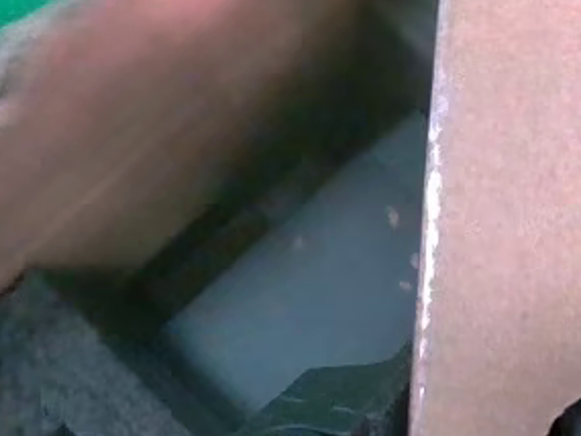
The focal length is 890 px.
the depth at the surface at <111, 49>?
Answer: Roughly 14.1 inches.
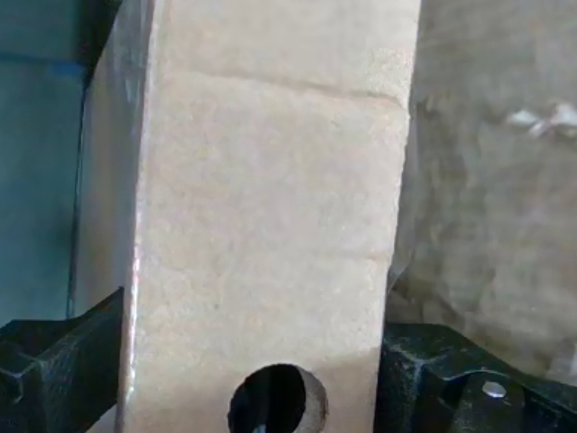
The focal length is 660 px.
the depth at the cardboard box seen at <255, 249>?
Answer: Roughly 4.8 inches.
